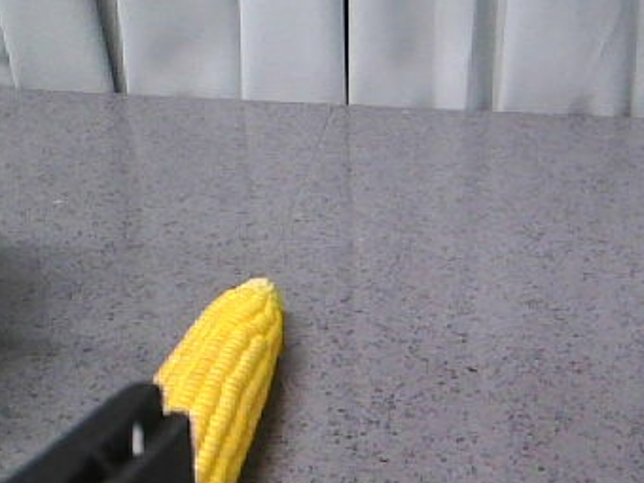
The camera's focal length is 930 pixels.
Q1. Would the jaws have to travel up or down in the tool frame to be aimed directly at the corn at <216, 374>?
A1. Down.

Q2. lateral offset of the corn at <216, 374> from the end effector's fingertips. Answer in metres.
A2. Left: 0.101 metres.

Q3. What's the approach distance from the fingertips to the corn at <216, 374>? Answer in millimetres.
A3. 248 millimetres.

